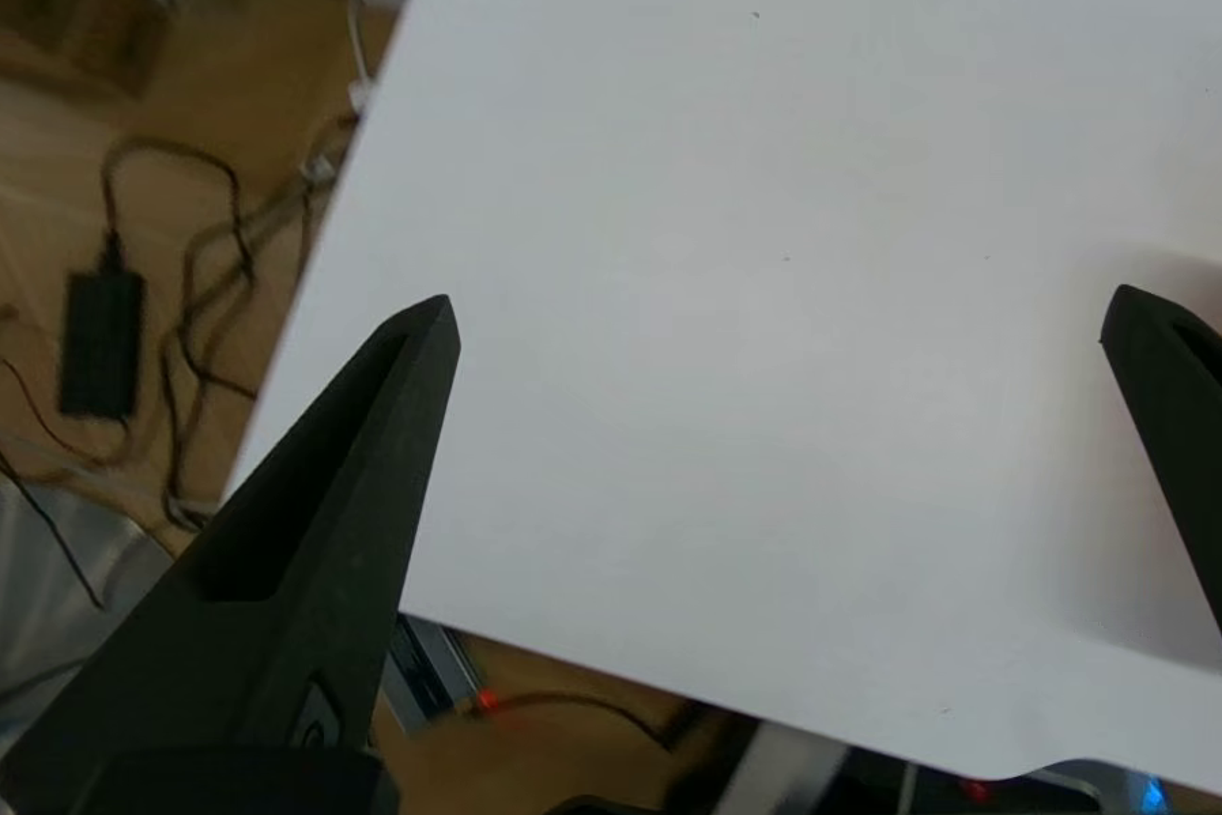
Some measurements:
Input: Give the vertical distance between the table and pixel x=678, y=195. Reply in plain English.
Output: Relative to the table, the height of pixel x=678, y=195 is 0.0 centimeters.
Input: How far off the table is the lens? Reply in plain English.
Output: The lens's height over the table is 44.2 centimeters.
